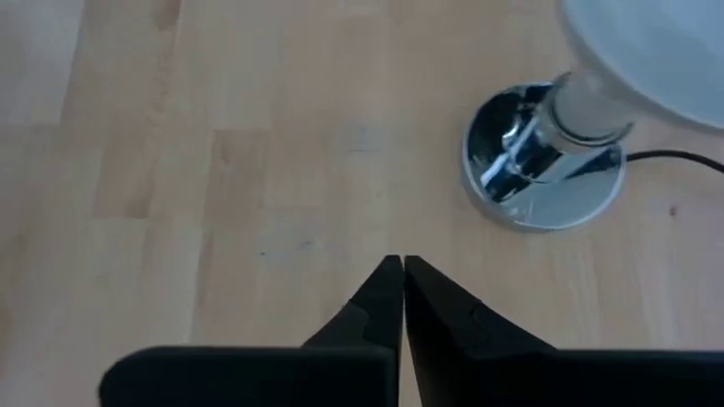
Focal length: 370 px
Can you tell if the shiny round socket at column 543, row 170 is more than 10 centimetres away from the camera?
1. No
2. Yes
2
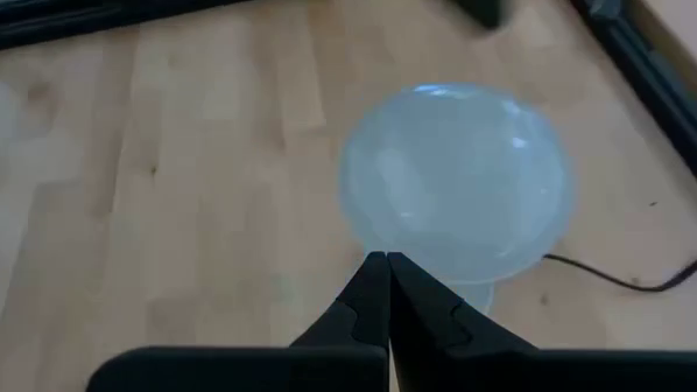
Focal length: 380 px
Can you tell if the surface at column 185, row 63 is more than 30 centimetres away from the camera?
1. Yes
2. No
1
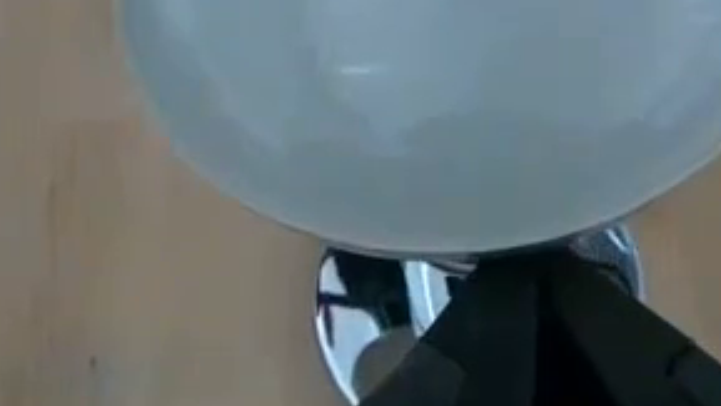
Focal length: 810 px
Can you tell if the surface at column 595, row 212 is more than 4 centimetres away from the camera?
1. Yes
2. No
1
